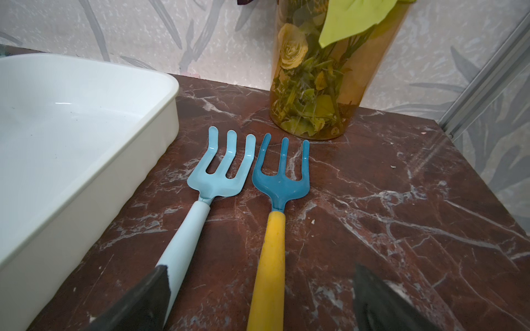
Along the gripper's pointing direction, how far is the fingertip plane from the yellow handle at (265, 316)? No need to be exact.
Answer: approximately 1 centimeter
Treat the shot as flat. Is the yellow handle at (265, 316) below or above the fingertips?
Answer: below
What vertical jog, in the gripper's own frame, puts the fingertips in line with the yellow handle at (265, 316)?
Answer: 5.6 cm down
